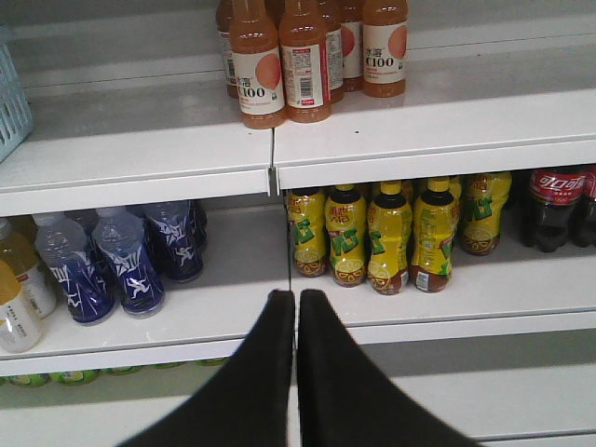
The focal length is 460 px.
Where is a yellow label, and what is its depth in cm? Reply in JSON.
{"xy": [345, 218], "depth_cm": 70.8}
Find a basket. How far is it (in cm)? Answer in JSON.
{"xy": [15, 112], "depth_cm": 65.3}
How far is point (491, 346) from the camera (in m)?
0.967
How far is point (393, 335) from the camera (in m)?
0.712
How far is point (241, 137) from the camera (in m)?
0.627
